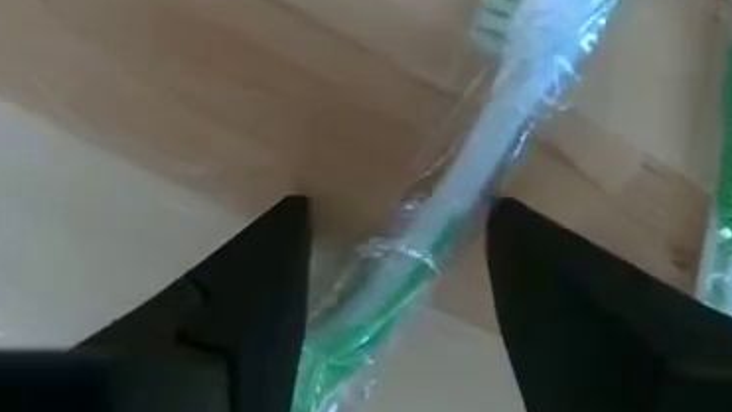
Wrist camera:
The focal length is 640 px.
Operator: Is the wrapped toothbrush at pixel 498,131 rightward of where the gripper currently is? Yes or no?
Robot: yes
